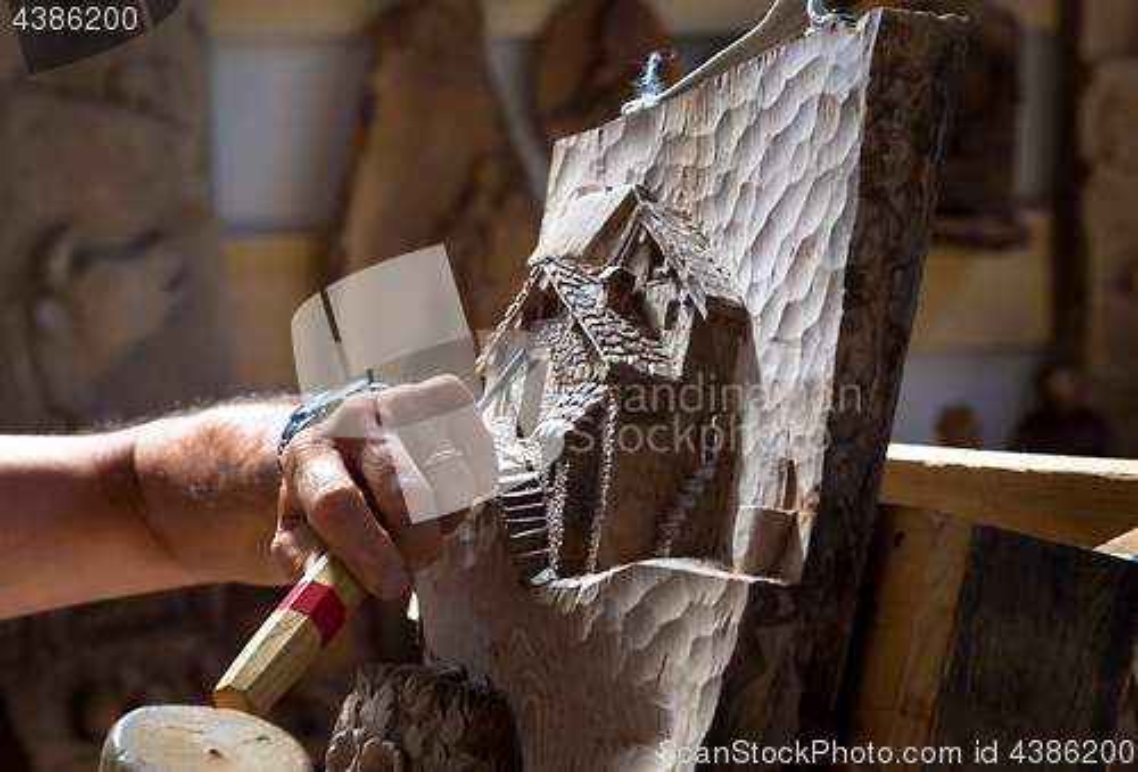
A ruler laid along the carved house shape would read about 21.3 cm.
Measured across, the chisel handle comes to 3.0 cm.
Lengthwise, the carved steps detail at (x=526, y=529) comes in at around 5.7 cm.
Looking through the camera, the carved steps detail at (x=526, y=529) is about 74.4 cm away.
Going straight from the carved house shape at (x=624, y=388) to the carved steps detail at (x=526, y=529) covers 11.5 cm.
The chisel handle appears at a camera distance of 62.3 cm.
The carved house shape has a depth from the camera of 68.9 cm.
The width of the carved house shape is 14.1 cm.
